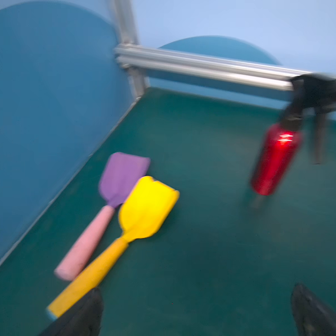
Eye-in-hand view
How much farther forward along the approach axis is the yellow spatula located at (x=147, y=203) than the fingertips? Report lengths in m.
0.176
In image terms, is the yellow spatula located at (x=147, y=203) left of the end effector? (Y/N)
Y.
